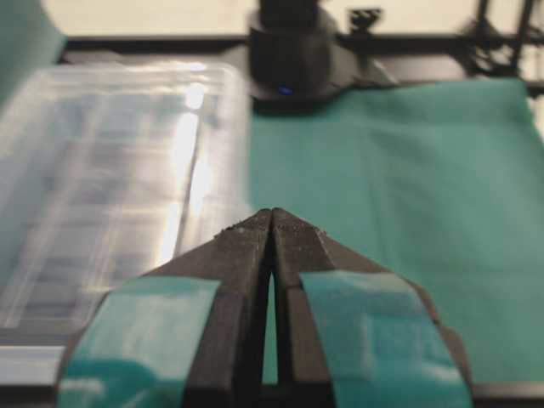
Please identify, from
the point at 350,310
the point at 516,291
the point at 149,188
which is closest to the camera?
the point at 350,310

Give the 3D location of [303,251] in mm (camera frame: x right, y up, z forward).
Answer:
(8, -10, 107)

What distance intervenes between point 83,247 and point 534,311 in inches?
11.40

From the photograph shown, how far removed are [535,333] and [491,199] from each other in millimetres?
104

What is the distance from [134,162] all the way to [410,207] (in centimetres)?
21.9

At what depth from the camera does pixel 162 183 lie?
0.422m

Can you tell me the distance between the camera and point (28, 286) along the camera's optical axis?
35.6 cm

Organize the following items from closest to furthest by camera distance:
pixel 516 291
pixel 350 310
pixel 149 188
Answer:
pixel 350 310 → pixel 516 291 → pixel 149 188

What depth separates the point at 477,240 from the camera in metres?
0.335

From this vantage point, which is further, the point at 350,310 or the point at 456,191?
the point at 456,191

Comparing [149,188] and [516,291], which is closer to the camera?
[516,291]

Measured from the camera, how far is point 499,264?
32.0cm

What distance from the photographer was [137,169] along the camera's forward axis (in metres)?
0.432

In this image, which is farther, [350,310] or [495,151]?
[495,151]

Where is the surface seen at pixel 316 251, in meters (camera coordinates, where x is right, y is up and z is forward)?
(0.011, -0.010, 0.107)

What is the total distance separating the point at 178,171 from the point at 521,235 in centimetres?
25.1

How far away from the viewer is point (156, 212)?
403 millimetres

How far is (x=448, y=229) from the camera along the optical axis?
0.343 meters

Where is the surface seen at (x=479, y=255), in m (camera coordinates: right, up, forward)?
(0.131, -0.033, 0.327)

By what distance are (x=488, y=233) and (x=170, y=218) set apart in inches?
8.60

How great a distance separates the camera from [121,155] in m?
0.441

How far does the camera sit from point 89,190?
419 mm

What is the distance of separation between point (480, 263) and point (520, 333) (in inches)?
1.92
